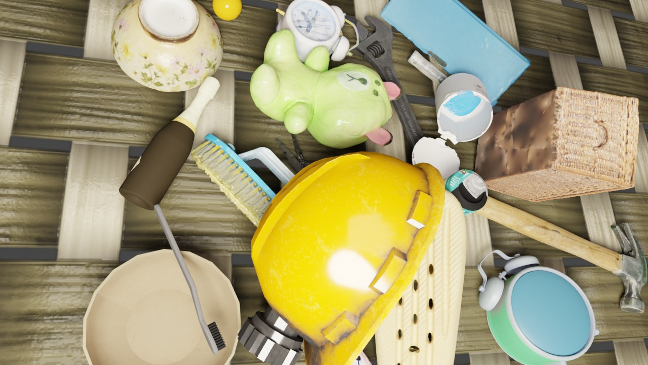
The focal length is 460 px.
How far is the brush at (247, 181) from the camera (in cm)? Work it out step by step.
Edges: (206, 135), (272, 201)
Physical size parallel to the image plane ~ 11.4 cm
Size in pixels = sqrt((272 - 206)**2 + (201 - 135)**2) = 93 px
Depth = focal length * physical size / size in pixels = 460 * 11.4 / 93 = 56.4 cm
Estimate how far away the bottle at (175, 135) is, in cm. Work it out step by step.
Edges: (216, 79), (134, 204)
Physical size parallel to the image plane ~ 18.0 cm
Size in pixels = sqrt((216 - 134)**2 + (204 - 79)**2) = 149 px
Depth = focal length * physical size / size in pixels = 460 * 18.0 / 149 = 55.6 cm
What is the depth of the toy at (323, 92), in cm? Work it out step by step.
Edges: (252, 73), (391, 139)
Physical size parallel to the image plane ~ 20.4 cm
Size in pixels = sqrt((391 - 252)**2 + (139 - 73)**2) = 154 px
Depth = focal length * physical size / size in pixels = 460 * 20.4 / 154 = 60.9 cm
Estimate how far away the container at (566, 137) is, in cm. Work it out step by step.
Edges: (477, 144), (637, 144)
Physical size parallel to the image plane ~ 21.9 cm
Size in pixels = 637 - 477 = 160 px
Depth = focal length * physical size / size in pixels = 460 * 21.9 / 160 = 63.0 cm
